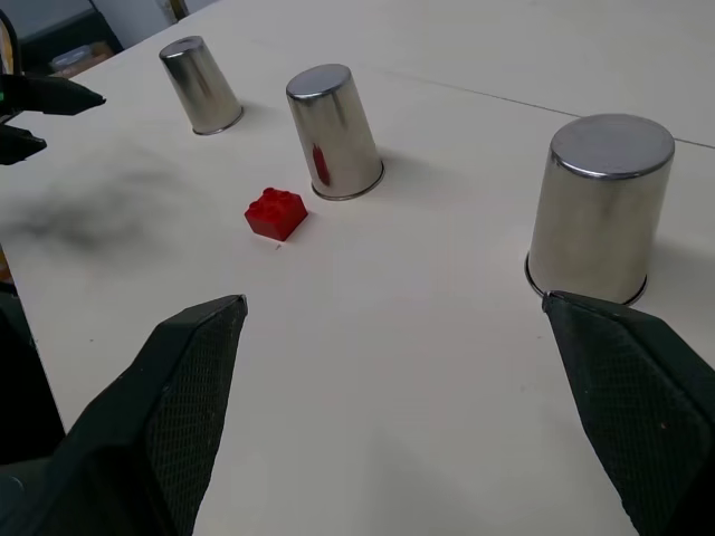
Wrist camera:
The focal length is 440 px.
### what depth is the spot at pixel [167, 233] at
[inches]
Depth: 13.6 in.

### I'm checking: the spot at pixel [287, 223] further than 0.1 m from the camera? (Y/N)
Y.

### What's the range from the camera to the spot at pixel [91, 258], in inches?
Close to 13.8 in.

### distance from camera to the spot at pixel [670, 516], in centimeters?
I'd say 6.2 cm.

